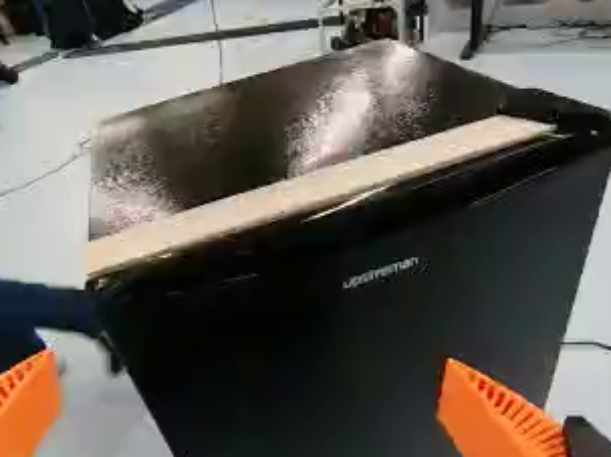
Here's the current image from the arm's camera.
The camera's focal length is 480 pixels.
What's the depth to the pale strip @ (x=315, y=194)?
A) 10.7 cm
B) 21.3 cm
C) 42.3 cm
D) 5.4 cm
C)
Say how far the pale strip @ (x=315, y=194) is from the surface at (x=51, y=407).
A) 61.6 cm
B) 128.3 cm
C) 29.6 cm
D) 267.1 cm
C)
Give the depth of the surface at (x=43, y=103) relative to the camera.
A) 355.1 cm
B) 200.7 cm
A)
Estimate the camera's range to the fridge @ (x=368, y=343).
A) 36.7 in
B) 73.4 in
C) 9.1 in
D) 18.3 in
D)
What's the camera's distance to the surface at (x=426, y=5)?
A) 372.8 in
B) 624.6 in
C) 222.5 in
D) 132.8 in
D)
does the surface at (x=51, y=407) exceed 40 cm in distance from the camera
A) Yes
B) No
B)
